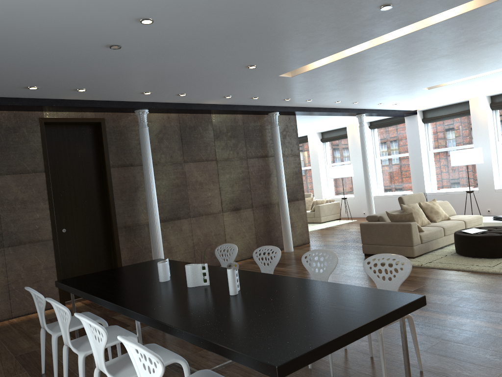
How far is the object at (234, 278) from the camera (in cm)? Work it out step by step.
Endpoints: (232, 262), (234, 295)
Real size ≈ 24.1 cm
Apparent size = sqrt((234 - 232)^2 + (295 - 262)^2) = 33 px
Focal length ≈ 430 px
Distance from the camera = focal length * real size / apparent size = 430 * 24.1 / 33 = 314.0 cm
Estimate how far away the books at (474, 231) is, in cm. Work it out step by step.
Endpoints: (462, 232), (486, 229)
Real size ≈ 38.5 cm
Apparent size = sqrt((486 - 462)^2 + (232 - 229)^2) = 24 px
Distance from the camera = focal length * real size / apparent size = 430 * 38.5 / 24 = 689.8 cm
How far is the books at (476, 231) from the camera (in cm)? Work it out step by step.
Endpoints: (461, 230), (487, 230)
Real size ≈ 39.9 cm
Apparent size = 487 - 461 = 26 px
Distance from the camera = focal length * real size / apparent size = 430 * 39.9 / 26 = 659.9 cm
